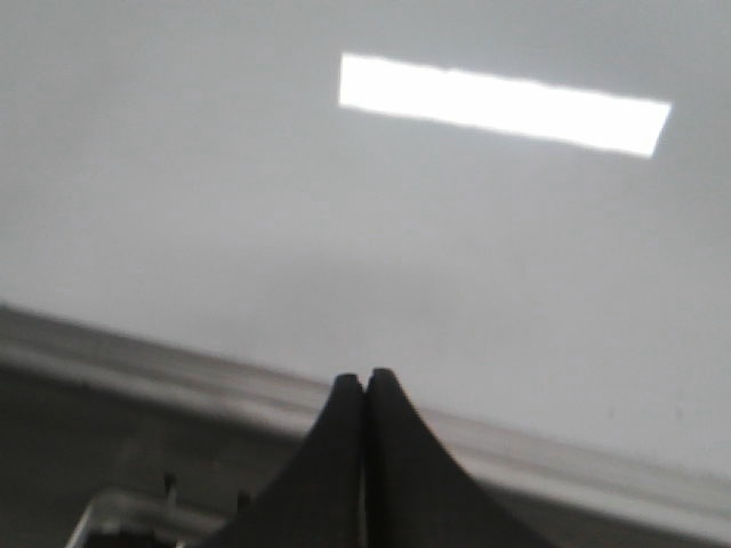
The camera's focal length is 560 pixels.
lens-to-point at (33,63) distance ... 22 cm.
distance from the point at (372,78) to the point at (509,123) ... 6 cm.
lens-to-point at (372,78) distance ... 22 cm.
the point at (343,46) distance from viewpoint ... 22 cm.
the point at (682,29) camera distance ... 22 cm.
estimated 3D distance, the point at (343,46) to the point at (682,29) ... 13 cm.
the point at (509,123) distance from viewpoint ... 22 cm.
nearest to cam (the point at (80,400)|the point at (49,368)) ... The point at (49,368).
